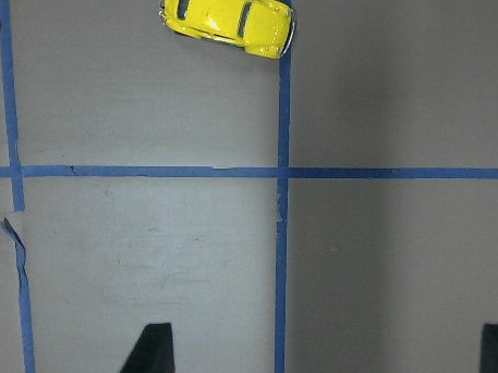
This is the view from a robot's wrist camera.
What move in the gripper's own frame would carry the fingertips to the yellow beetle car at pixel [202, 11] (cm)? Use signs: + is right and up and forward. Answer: [-8.0, 14.8, 26.9]
